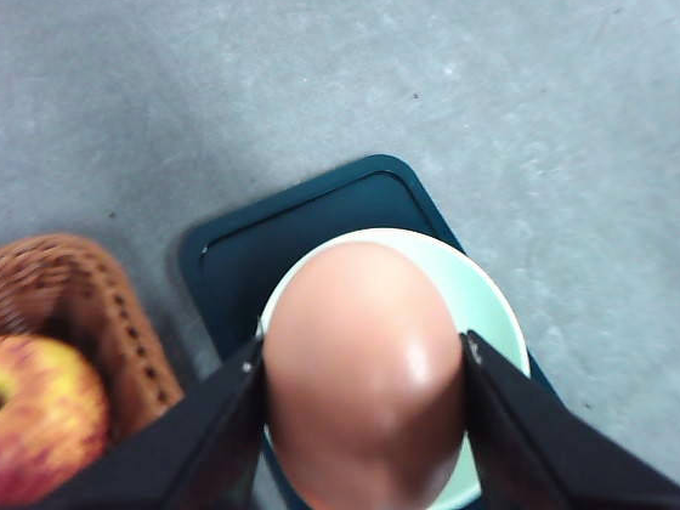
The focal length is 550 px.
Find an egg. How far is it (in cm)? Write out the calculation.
Location: (363, 349)
Opposite edges: (266, 376), (462, 376)
Apparent span = 462 − 266 = 196 px
Actual span ≈ 3.9 cm
Distance = focal length × actual span ÷ apparent span = 550 × 3.9 ÷ 196 = 10.9 cm
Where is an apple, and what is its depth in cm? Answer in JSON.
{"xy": [37, 397], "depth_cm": 21.8}
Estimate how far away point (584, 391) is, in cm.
34.8
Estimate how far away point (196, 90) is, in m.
0.384
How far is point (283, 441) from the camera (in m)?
0.109
